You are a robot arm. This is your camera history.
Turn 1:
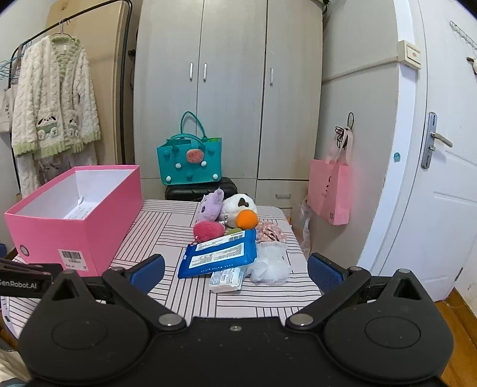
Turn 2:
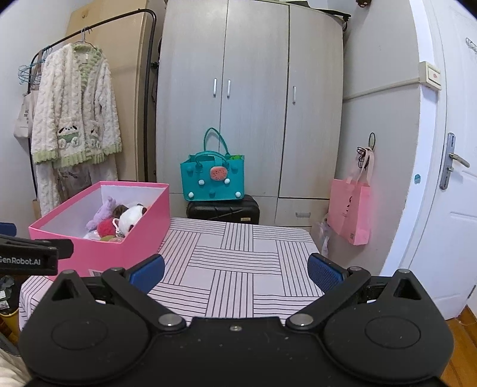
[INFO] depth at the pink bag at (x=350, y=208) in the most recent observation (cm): 92.9
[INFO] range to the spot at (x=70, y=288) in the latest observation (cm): 6.5
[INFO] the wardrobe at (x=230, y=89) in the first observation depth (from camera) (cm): 106.1
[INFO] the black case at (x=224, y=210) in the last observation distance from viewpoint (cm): 105.6
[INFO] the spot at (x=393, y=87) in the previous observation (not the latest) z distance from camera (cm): 53.9
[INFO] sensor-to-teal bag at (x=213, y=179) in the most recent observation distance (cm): 102.0
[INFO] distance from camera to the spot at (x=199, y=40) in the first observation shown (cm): 92.3
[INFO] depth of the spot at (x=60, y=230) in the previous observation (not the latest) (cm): 24.8
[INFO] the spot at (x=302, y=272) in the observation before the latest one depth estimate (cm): 36.1
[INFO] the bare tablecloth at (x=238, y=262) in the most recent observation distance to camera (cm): 43.6
